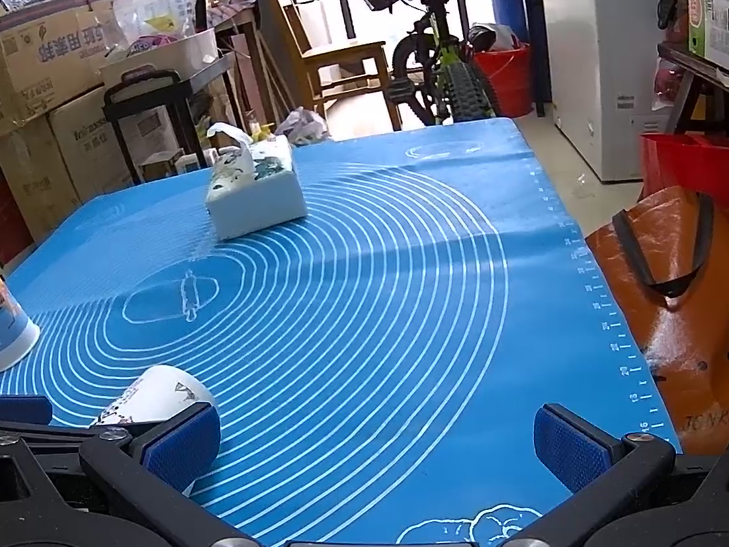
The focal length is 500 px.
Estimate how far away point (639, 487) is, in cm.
7.1
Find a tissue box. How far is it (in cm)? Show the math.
Pixel: (270, 200)
Edge pixels: (206, 201), (296, 174)
Apparent span = √((296 - 206)² + (201 - 174)²) = 94 px
True span ≈ 8.6 cm
Depth = focal length × true span / apparent span = 500 × 8.6 / 94 = 45.7 cm
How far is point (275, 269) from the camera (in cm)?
38.7
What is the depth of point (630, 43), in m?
1.075
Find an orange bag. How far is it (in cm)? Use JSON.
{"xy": [707, 323], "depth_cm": 48.9}
